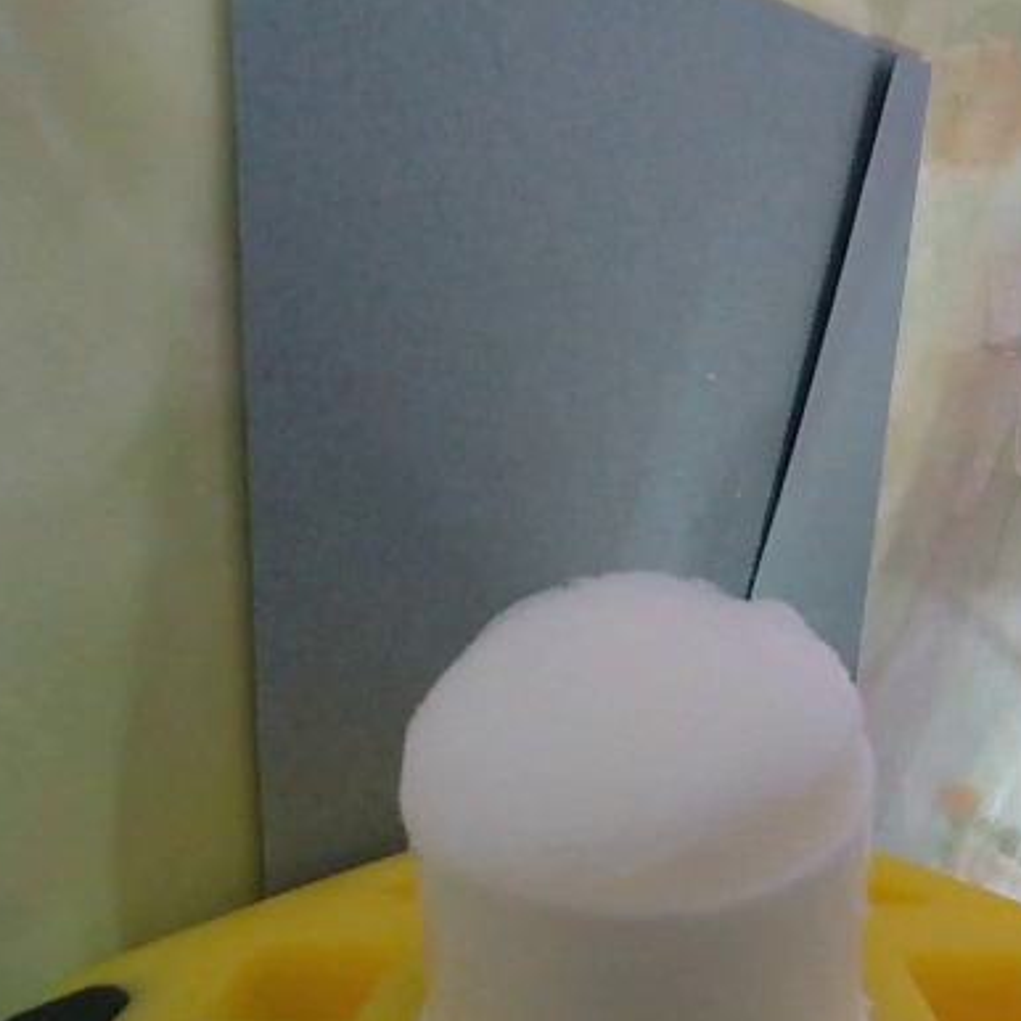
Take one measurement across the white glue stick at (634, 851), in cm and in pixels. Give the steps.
Actual size ≈ 2.3 cm
Edges: (411, 851), (866, 851)
Size in the image = 866 - 411 = 455 px
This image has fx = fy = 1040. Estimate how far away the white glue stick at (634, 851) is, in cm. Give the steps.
Distance from the camera = focal length * actual size / size in the image = 1040 * 2.3 / 455 = 5.3 cm
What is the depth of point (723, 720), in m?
0.05
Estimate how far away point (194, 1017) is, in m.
0.06
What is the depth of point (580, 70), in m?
0.09
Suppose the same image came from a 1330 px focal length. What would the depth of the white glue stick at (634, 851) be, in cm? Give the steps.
Distance from the camera = focal length * actual size / size in the image = 1330 * 2.3 / 455 = 6.7 cm
